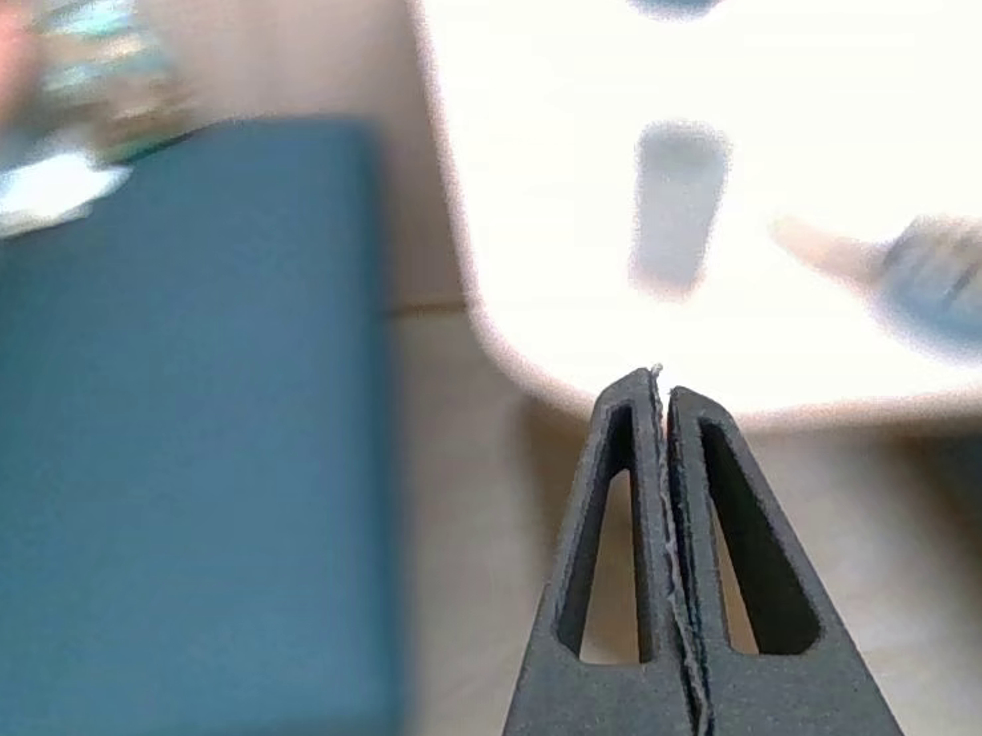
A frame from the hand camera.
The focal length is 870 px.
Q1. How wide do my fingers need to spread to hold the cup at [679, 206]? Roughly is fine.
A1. 57 mm

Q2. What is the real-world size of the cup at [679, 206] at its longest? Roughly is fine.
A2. 120 mm

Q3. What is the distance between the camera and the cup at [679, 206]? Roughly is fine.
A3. 608 mm

